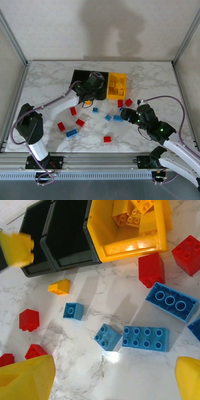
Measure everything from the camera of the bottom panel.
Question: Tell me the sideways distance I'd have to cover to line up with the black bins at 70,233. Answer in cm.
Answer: 10.7 centimeters to the left

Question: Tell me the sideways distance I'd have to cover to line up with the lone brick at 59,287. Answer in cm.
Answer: 12.0 centimeters to the left

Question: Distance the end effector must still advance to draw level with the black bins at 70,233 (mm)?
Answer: 346 millimeters

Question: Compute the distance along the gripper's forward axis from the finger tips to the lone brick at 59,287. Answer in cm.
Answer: 25.8 centimeters

